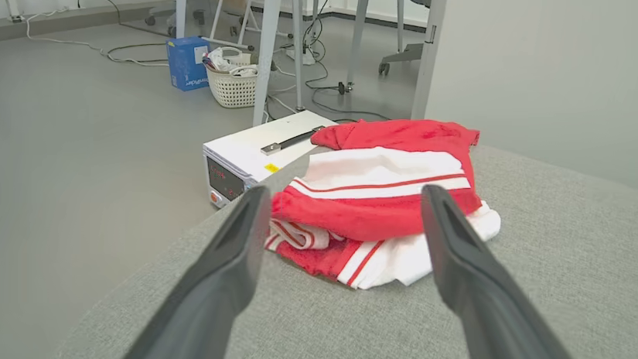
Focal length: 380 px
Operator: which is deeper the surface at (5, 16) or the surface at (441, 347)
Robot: The surface at (5, 16).
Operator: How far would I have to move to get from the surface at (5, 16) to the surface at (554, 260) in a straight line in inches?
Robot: 116.2 inches.
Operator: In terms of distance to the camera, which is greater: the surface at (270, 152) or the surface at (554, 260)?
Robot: The surface at (270, 152).
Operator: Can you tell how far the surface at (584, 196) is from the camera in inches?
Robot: 15.3 inches.
